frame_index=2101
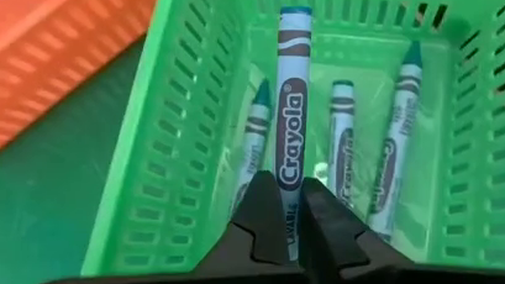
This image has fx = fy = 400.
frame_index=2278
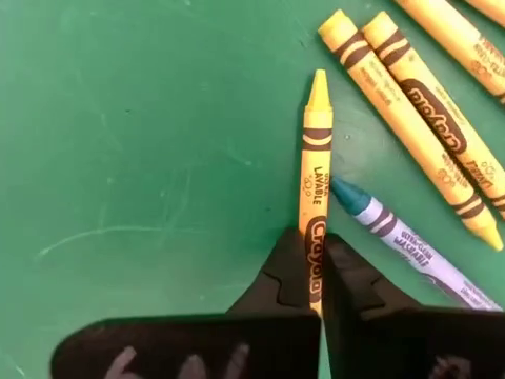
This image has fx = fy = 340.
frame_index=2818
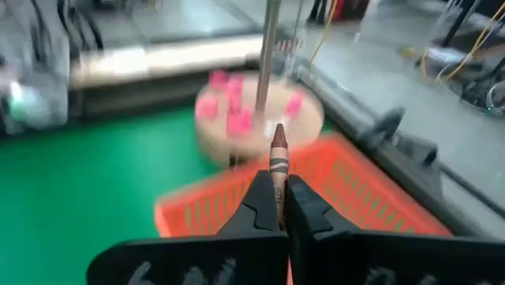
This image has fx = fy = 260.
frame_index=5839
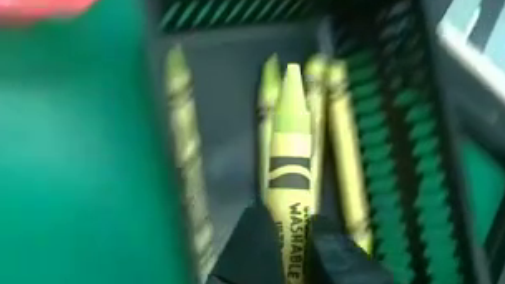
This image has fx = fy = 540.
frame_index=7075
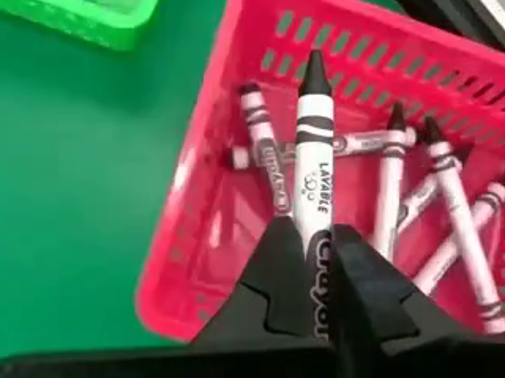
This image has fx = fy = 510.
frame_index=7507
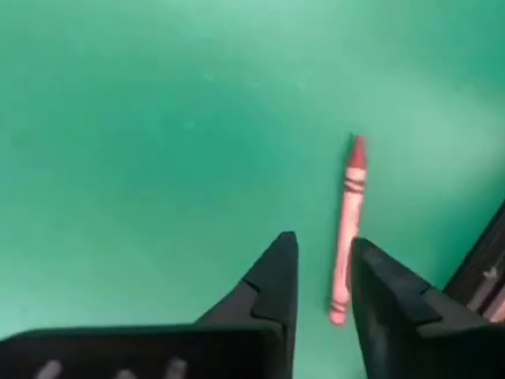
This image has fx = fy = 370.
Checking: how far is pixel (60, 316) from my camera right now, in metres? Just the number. 0.151
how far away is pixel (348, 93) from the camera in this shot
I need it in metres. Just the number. 0.140
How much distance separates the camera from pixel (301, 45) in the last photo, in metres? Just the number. 0.134
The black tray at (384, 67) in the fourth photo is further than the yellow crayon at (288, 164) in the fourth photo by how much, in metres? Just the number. 0.113
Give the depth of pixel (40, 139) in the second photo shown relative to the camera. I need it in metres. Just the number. 0.087
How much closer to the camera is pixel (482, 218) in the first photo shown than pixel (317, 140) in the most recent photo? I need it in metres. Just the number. 0.021
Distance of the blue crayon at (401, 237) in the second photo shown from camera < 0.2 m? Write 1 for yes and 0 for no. 1
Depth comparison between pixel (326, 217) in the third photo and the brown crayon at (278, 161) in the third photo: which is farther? brown crayon at (278, 161) in the third photo
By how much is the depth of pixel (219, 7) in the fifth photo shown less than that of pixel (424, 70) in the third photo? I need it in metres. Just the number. 2.211
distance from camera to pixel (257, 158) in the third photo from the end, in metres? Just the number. 0.219
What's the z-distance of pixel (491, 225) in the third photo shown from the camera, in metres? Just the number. 1.237
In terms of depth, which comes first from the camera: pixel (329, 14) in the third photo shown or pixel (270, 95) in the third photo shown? pixel (270, 95) in the third photo shown
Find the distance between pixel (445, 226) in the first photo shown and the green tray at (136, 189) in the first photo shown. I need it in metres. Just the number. 0.104
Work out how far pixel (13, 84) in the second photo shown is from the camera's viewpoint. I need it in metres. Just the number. 0.083
